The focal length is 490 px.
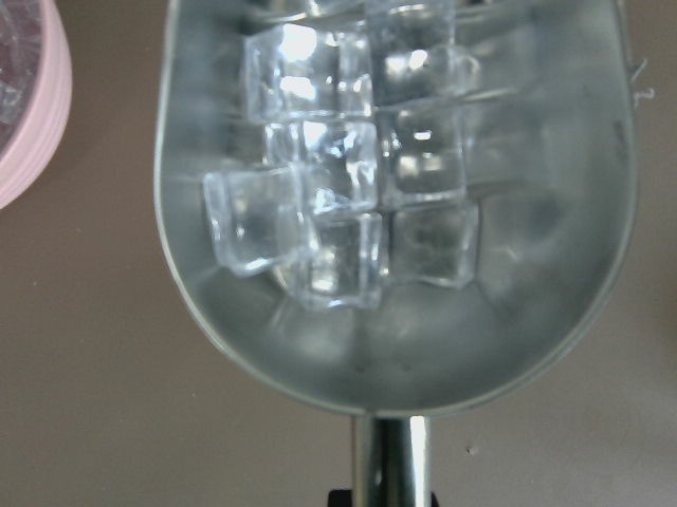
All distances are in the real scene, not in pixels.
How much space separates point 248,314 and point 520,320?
0.093 meters

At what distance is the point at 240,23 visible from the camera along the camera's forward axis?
0.197 metres

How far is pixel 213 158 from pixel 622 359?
0.311m

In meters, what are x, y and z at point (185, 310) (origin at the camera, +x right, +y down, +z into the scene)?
(-0.100, 0.038, 0.319)

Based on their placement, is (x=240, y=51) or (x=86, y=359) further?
(x=86, y=359)

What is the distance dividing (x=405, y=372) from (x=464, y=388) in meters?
0.016

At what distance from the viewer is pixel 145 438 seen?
30.9 centimetres

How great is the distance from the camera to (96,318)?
0.313 meters

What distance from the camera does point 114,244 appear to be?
0.317 metres

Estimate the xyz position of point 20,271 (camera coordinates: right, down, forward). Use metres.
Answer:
(-0.203, 0.013, 0.311)

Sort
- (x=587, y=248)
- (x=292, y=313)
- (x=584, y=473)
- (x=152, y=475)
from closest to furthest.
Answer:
(x=292, y=313), (x=587, y=248), (x=152, y=475), (x=584, y=473)

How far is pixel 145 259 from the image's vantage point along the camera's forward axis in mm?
318

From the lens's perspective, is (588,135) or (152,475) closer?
(588,135)

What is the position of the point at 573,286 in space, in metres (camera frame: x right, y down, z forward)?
(0.093, 0.014, 0.194)

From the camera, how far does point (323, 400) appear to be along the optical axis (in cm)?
12.1

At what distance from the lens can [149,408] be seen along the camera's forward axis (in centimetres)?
31.1

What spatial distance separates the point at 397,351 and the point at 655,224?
0.987 ft

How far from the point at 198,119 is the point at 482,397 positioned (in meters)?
0.143

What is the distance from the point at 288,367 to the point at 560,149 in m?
0.154

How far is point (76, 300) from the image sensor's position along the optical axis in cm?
31.2

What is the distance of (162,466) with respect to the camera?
12.15 inches

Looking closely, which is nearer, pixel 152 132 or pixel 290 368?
pixel 290 368

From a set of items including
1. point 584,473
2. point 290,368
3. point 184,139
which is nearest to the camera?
point 290,368
